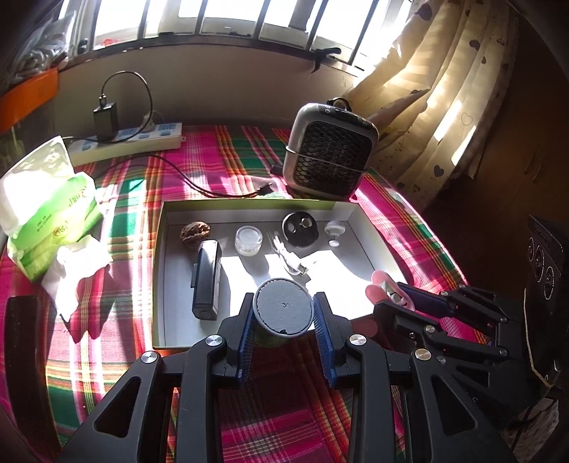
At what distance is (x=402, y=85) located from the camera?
0.435 metres

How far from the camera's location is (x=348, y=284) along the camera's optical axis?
23.1 centimetres

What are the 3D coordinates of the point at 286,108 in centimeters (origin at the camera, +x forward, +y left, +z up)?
(50.5, -0.7, 35.6)

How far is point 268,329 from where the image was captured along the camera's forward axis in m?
0.099

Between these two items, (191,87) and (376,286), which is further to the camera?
(191,87)

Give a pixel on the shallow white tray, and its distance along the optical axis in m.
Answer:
(160, 271), 0.170 m

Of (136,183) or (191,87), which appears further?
(191,87)

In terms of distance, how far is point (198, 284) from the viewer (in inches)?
6.35

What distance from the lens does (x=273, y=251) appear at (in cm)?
23.4

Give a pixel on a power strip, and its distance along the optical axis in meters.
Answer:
[130,144], 0.278 meters

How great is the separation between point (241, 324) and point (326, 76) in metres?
0.615

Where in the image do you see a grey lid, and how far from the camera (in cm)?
(283,311), 10.6 cm

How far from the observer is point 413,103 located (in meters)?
0.407

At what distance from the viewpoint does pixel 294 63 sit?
0.410m

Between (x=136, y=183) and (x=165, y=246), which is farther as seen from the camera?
(x=136, y=183)

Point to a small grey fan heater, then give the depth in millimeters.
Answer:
(331, 150), 263 millimeters

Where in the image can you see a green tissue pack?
(53, 210)

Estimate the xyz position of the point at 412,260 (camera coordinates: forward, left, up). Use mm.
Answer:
(290, -194, -28)

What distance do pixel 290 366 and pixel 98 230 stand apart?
250mm

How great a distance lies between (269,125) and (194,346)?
53.4 centimetres

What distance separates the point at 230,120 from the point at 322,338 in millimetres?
535

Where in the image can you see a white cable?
(292,262)

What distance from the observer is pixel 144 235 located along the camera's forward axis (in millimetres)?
203
